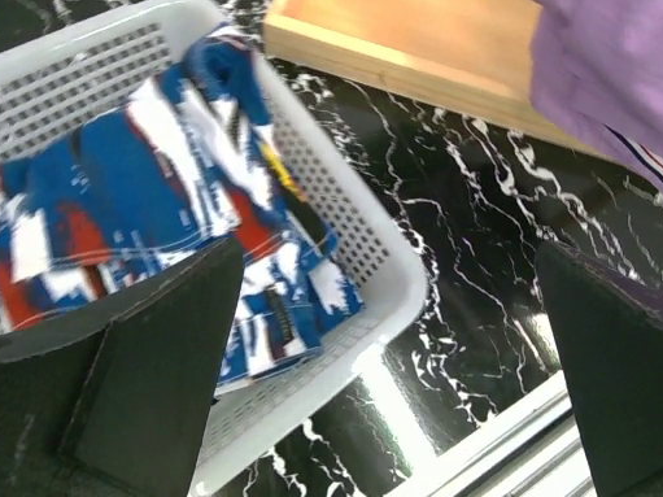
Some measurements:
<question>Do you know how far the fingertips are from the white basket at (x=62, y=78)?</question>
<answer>~15.6 inches</answer>
